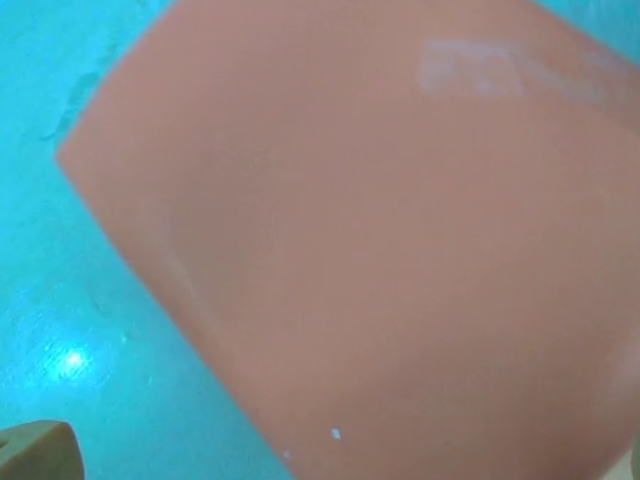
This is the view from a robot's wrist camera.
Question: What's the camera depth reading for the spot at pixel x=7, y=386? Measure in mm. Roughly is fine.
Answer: 299

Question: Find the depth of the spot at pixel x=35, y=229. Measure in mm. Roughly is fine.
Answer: 321

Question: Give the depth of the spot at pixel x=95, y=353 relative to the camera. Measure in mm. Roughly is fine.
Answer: 282

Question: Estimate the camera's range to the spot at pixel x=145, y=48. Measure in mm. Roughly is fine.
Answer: 206

